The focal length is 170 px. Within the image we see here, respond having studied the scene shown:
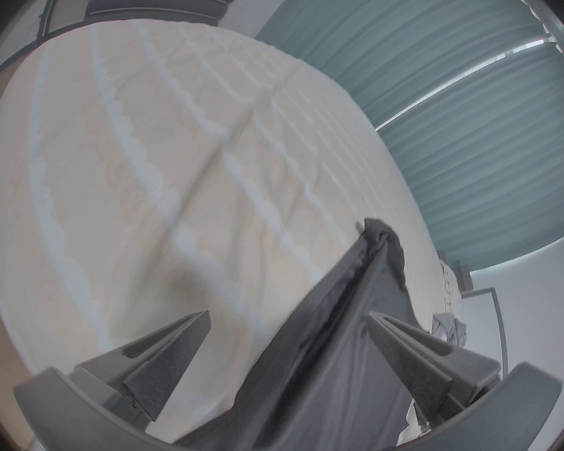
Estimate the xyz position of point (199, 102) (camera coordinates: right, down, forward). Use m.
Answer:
(-0.091, -0.137, 0.154)

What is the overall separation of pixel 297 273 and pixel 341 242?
0.090 m

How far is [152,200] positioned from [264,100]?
22.2 centimetres

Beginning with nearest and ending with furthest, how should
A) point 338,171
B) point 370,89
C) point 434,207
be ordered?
point 338,171 < point 370,89 < point 434,207

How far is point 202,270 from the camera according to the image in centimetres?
10.7

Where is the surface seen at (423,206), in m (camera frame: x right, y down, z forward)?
(1.255, -0.184, 1.238)

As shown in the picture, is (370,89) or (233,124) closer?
(233,124)

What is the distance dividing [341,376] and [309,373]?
0.202ft

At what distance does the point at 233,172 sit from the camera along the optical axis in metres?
0.149

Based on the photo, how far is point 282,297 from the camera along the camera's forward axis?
13.5cm

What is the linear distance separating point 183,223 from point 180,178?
36 mm

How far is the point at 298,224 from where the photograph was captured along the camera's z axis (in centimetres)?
17.6

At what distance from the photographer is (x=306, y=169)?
224 millimetres

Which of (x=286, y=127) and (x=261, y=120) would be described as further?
(x=286, y=127)

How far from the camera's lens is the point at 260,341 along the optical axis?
4.33 inches

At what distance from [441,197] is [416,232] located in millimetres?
950

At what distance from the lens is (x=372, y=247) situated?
240mm

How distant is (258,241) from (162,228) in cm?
7.3

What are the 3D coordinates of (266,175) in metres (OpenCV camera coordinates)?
(-0.016, -0.051, 0.172)

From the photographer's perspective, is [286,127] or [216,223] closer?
[216,223]

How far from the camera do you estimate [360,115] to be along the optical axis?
0.790 metres

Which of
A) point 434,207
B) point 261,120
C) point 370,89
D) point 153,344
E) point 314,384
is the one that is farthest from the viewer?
point 434,207

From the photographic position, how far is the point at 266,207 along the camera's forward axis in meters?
0.158
